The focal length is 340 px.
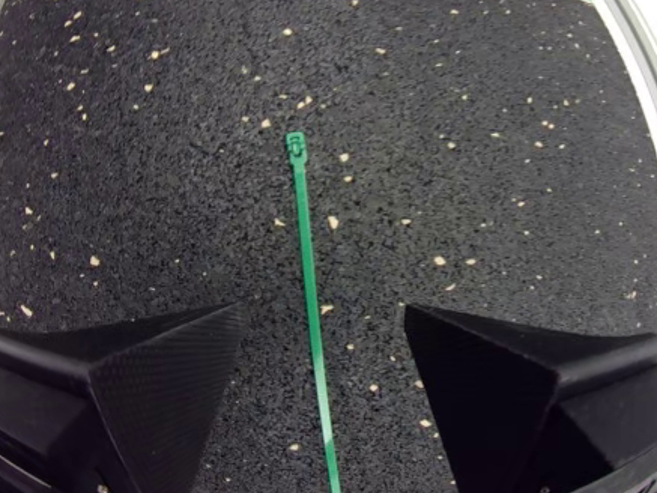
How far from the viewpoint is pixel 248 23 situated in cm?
16.0

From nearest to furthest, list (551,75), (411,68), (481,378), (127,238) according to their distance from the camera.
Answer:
(481,378) < (127,238) < (411,68) < (551,75)

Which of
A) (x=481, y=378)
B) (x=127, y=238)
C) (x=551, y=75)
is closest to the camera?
(x=481, y=378)

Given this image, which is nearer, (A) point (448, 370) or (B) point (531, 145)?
(A) point (448, 370)

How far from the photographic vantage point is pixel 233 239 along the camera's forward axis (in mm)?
156

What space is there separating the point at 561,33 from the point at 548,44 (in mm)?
34

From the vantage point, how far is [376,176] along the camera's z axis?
6.61 inches

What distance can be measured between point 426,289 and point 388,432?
8.1cm

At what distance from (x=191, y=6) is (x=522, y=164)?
225 mm

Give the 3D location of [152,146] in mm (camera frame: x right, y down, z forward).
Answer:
(-89, -49, 150)

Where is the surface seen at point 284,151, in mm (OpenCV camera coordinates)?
(-21, -46, 161)

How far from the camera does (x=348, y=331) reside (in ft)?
0.53

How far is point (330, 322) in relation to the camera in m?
0.16

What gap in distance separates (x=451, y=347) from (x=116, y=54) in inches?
8.52

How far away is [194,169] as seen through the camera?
154 mm

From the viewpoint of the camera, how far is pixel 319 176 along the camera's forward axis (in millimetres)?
163

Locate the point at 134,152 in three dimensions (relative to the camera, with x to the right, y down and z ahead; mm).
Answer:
(-99, -46, 149)

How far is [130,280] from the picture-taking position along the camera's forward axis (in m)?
0.15

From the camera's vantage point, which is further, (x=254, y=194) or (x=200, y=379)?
(x=254, y=194)

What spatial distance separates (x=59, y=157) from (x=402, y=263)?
196mm

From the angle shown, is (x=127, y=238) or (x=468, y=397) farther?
(x=127, y=238)

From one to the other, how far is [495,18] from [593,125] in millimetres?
115

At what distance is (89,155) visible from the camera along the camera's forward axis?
0.473ft
